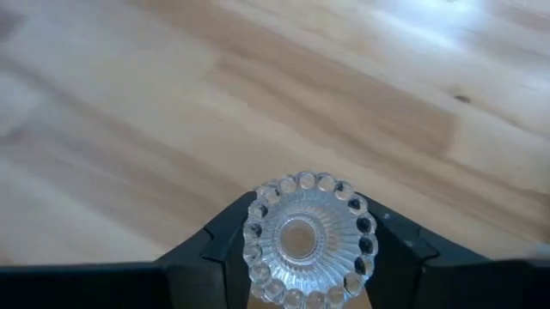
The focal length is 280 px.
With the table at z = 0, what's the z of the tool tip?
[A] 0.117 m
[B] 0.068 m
[B]

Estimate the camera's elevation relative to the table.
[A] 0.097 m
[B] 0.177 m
[B]

